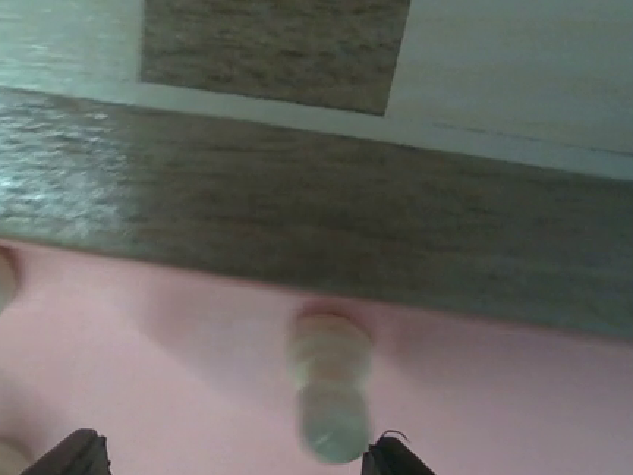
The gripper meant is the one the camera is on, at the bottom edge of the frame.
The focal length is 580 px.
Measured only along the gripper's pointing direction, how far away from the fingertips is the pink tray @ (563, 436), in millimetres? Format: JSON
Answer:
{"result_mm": 18}
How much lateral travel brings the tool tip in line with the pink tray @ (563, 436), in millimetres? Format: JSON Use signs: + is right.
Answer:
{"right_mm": 65}
